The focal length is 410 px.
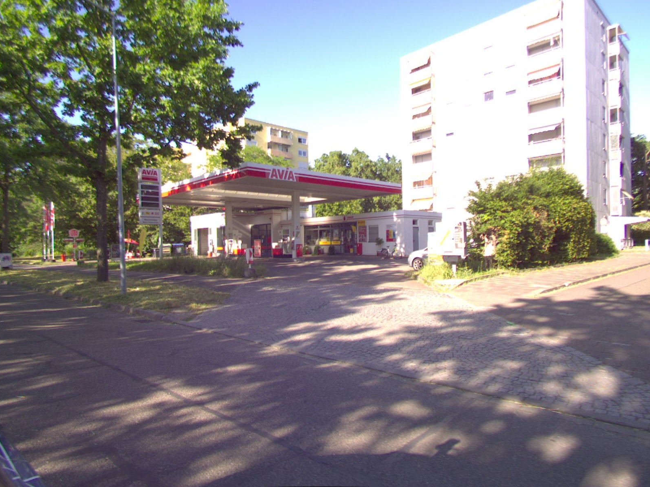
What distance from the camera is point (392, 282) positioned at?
14242 millimetres

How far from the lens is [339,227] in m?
33.2

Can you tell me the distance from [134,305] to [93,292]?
3.67 m

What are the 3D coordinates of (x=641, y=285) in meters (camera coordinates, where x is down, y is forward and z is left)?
(1.15, 11.54, -8.91)

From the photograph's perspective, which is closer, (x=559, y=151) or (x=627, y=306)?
(x=627, y=306)

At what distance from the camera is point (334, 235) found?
127ft

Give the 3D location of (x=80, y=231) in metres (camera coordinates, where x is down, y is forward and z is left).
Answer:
(-1.24, 45.01, 27.35)

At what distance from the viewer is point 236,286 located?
47.4ft

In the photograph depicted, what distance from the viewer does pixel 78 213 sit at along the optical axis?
140ft

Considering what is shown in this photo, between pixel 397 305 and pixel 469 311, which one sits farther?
pixel 397 305

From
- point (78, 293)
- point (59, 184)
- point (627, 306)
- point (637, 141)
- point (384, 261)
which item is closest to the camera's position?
point (627, 306)

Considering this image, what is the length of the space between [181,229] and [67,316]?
41044 millimetres

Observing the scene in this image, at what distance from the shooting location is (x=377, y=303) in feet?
32.2

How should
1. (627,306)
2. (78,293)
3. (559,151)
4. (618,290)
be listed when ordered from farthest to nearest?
(559,151) → (78,293) → (618,290) → (627,306)

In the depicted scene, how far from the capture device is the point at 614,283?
1200 centimetres

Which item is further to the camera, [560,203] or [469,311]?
[560,203]

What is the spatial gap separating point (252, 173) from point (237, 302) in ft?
37.7

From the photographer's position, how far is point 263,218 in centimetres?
3920

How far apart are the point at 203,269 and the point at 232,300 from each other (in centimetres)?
932

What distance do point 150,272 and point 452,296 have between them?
60.5 ft

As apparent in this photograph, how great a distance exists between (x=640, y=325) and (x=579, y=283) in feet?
19.9

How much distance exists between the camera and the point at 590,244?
65.8 feet

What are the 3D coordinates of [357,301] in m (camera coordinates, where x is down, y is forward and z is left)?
(1.42, 10.25, -0.82)
